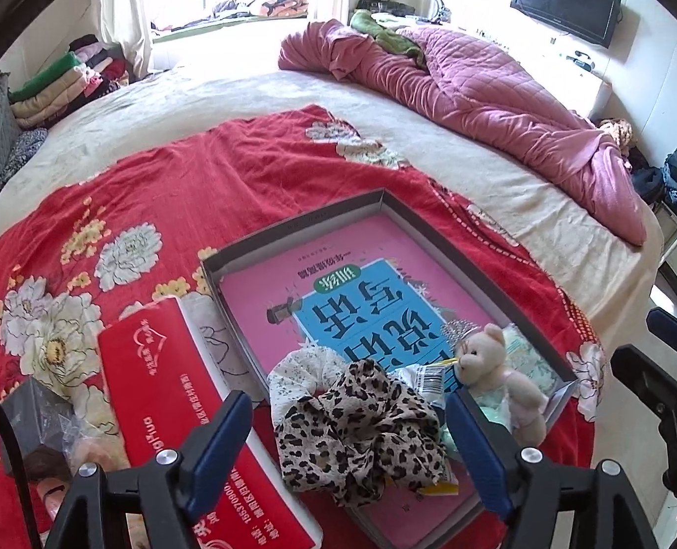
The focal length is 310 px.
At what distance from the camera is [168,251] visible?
32.1cm

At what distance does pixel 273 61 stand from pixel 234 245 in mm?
1213

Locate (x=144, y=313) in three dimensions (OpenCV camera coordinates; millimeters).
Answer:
(-127, 22, 169)

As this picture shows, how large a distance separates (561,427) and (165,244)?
478mm

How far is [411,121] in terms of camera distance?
0.627 meters

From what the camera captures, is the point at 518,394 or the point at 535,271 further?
the point at 535,271

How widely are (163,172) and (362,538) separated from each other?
55.9 centimetres

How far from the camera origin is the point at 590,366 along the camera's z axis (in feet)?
0.792

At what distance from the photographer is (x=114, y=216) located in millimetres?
369

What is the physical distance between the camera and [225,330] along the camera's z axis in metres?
0.259

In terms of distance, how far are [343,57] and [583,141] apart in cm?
71.5

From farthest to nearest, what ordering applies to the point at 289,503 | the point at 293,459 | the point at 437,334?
1. the point at 437,334
2. the point at 293,459
3. the point at 289,503

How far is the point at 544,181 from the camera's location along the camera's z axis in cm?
50.8

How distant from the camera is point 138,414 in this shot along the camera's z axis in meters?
0.127

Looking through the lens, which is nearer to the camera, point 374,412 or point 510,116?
point 374,412

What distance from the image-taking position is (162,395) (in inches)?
5.41

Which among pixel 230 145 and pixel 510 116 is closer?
pixel 230 145

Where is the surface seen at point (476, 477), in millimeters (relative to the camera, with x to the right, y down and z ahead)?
(41, 59, 68)

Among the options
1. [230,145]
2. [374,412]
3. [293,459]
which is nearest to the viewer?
[293,459]

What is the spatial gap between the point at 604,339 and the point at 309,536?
40.0 centimetres

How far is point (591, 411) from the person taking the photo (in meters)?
0.211

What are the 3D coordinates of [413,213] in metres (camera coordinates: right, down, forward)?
(0.083, -0.069, 0.329)
